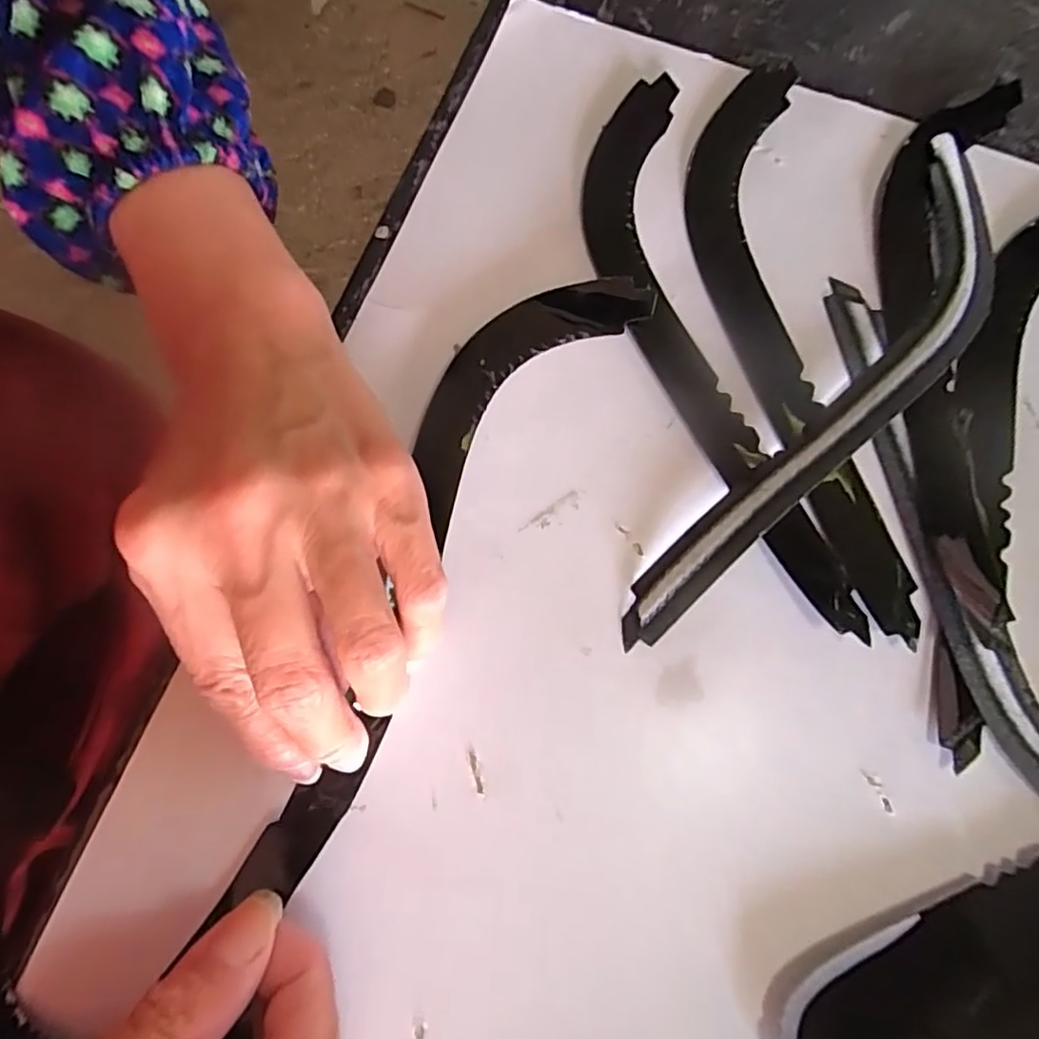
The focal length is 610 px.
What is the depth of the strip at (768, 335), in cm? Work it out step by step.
Endpoints: (754, 70), (887, 636)
Actual span ≈ 19.7 cm
Span in pixels = √((887 − 754)² + (636 − 70)²) = 581 px
Depth = focal length × actual span / span in pixels = 610 × 19.7 / 581 = 20.7 cm
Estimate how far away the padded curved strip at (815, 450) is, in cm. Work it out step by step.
Endpoints: (962, 150), (630, 649)
Actual span ≈ 19.6 cm
Span in pixels = √((962 − 630)² + (649 − 150)²) = 599 px
Depth = focal length × actual span / span in pixels = 610 × 19.6 / 599 = 20.0 cm
